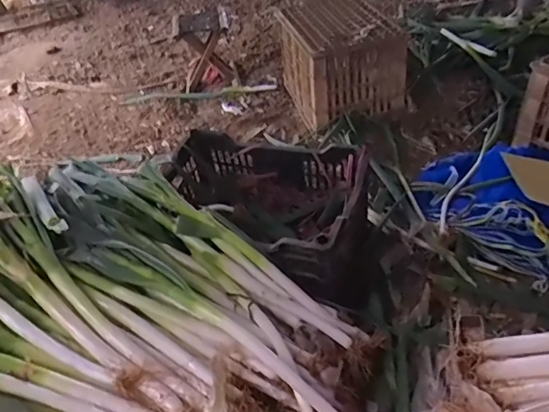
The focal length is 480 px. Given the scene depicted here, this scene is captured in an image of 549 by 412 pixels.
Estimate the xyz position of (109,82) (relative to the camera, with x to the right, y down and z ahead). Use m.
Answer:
(-0.785, -0.589, 2.236)

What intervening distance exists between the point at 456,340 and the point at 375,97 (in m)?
1.158

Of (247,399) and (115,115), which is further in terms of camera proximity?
(115,115)

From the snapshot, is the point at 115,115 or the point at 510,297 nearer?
the point at 510,297

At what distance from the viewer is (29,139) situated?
185.5 centimetres

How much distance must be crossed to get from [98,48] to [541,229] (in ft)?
7.544

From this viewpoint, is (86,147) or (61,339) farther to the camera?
(86,147)

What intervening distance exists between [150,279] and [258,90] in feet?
4.106

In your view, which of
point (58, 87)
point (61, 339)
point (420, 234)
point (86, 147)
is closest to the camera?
point (61, 339)

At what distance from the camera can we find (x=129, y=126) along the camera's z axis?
1836 millimetres

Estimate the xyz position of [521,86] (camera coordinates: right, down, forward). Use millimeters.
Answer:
(1029, -499, 1983)

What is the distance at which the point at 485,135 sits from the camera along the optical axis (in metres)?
1.529

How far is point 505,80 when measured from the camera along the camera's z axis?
1.956m

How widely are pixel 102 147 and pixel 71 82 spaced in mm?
715

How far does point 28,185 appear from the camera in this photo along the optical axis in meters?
0.992

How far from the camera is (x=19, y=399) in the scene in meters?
0.641

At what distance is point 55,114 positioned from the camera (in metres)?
2.048

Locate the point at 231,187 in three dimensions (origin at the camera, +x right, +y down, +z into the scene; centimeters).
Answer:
(-10.8, -4.7, 118.3)

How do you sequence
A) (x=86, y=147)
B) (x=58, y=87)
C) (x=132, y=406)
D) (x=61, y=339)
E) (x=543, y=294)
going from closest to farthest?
(x=132, y=406) → (x=61, y=339) → (x=543, y=294) → (x=86, y=147) → (x=58, y=87)

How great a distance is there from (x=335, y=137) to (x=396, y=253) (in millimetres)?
540

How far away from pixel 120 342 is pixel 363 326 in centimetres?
43.8

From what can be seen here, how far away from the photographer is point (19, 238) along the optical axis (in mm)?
823

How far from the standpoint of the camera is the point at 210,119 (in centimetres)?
182.6
